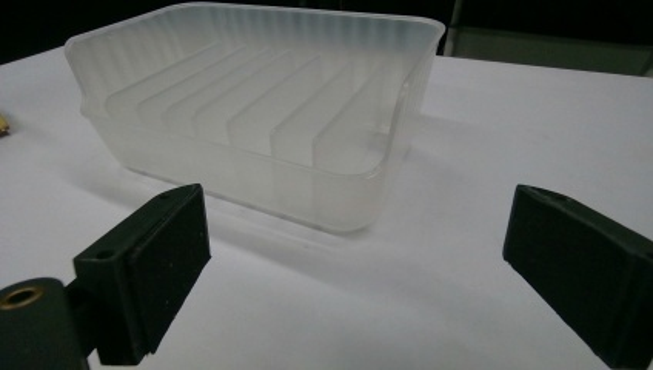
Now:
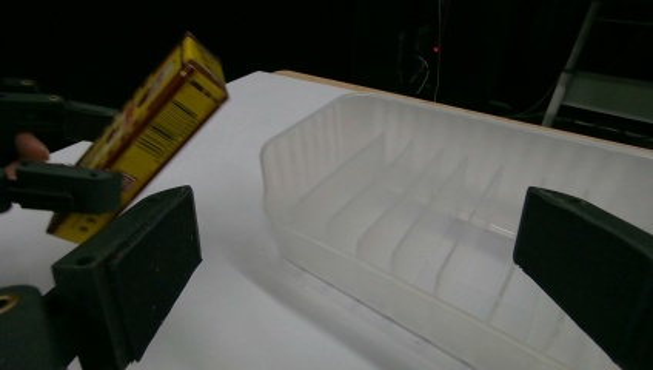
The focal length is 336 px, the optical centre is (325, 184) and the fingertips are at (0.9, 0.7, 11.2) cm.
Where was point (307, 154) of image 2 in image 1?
[135, 63]
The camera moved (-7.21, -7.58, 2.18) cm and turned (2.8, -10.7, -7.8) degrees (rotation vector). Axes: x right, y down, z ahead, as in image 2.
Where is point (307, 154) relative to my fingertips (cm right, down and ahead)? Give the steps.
Same point in image 1: (135, 63)
Lens distortion: small
Corrected for the turn = (135, 63) rotated by (-2.8, 10.7, 7.8) degrees = (228, 71)
Parallax in y = 71 − 154 = -83 px
Pixels from centre = 71 − 184 = -113 px
Depth = (focal length × move down − pixels from centre × move ahead) ÷ parallax = (336 × (-7.58) − (-113) × 2.18) ÷ (-83) = (-2546.88 − (-246.34)) ÷ (-83) = -2300.54 ÷ (-83) = 27.7 cm
Right of the camera = (x − centre x) × depth ÷ focal length = (307 − 325) × 27.7 ÷ 336 = -1.5 cm
Down from the camera = (y − centre y) × depth ÷ focal length = (154 − 184) × 27.7 ÷ 336 = -2.5 cm
Offset = (right, down, depth) − fingertips = (-1.5, -2.5, 27.7) − (0.9, 0.7, 11.2) = (-2.4, -3.2, 16.5) cm
Is that point where the fingertips would close? no
